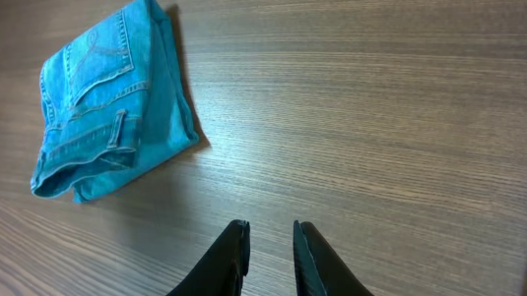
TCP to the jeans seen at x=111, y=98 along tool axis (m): 0.308
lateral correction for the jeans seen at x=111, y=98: left
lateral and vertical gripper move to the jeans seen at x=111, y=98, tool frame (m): 0.206 to the left, 0.076 down
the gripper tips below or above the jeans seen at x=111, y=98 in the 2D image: below
